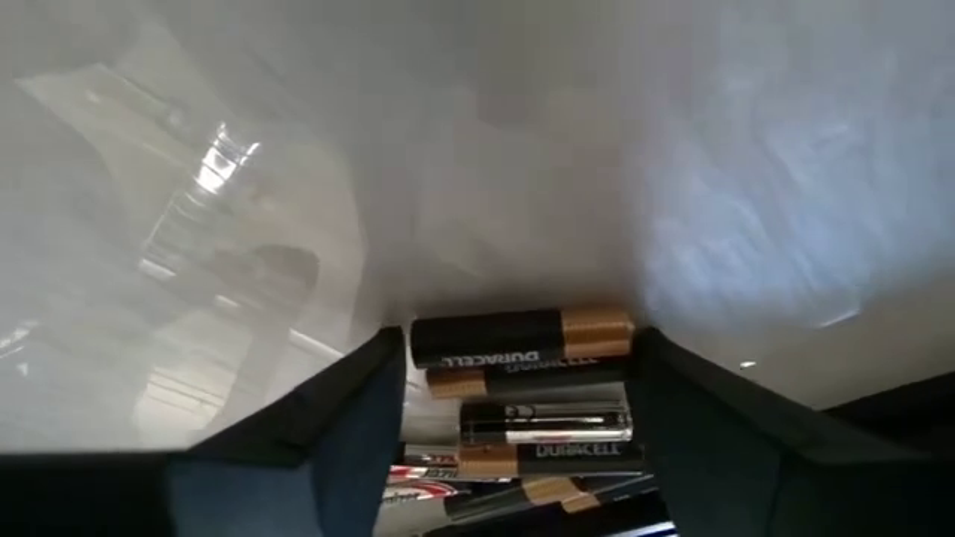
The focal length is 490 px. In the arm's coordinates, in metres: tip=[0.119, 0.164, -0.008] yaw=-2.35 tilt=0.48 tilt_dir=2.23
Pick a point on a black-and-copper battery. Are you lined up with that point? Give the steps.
Black-and-copper battery: at (521, 339)
Spot straight below the gripper: (521, 349)
Gap right in the image ≈ -0.001 m
Gap up in the image ≈ 0.016 m
Image right, in the arm's axes = (cos(yaw), sin(yaw)) = (cos(-2.35), sin(-2.35)) = (-0.703, -0.711)
Image up, in the arm's axes = (-sin(yaw), cos(yaw)) = (0.711, -0.703)
Move = gap right × image right + gap up × image up = -0.001 × (-0.703, -0.711) + 0.016 × (0.711, -0.703) = (0.012, -0.011) m
Goal = tip + move = (0.119, 0.164) + (0.012, -0.011) = (0.131, 0.153) m
Distance to move = √(0.012² + (-0.011)²) = 0.016 m
Lined up (within 0.02 m)? 0.016 < 0.02, so yes
